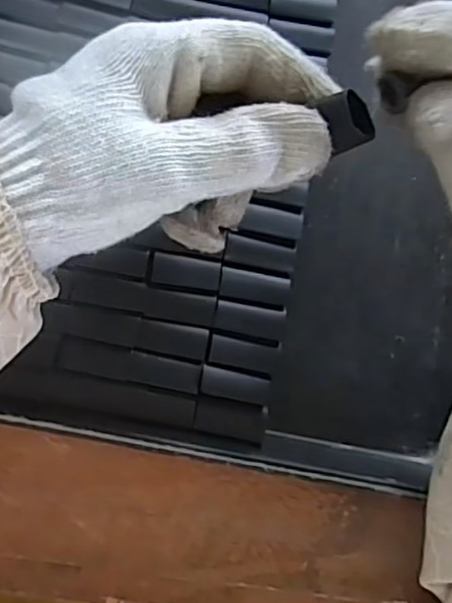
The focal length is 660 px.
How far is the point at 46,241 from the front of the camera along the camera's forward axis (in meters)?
0.208

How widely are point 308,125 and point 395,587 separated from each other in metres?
0.220

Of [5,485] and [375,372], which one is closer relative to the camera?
[5,485]

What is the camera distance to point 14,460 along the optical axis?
0.293 m

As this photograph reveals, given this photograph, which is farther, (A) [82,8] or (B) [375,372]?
(B) [375,372]

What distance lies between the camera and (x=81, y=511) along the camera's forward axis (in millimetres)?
299

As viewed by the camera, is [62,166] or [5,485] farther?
[5,485]

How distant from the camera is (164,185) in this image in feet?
0.676

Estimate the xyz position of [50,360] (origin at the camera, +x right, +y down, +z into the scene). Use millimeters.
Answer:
(-76, 25, 280)

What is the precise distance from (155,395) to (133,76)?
0.470 ft

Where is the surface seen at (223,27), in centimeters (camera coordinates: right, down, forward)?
(-0.1, -9.2, 21.5)

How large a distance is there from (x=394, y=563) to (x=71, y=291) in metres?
0.192

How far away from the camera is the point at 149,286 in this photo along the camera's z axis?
0.292m

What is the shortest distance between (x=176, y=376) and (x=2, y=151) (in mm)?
133

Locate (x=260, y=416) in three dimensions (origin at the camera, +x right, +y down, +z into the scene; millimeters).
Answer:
(14, 50, 301)

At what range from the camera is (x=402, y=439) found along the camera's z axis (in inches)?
12.83

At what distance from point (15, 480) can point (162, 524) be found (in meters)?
0.069

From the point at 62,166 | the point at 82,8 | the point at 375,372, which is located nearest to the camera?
the point at 62,166

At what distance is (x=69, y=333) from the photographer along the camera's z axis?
28.3cm

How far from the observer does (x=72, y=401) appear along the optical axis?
286 millimetres

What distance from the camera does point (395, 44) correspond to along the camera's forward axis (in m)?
0.192

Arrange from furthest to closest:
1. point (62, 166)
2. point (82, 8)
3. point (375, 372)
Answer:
point (375, 372) > point (82, 8) > point (62, 166)

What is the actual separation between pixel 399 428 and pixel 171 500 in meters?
0.112
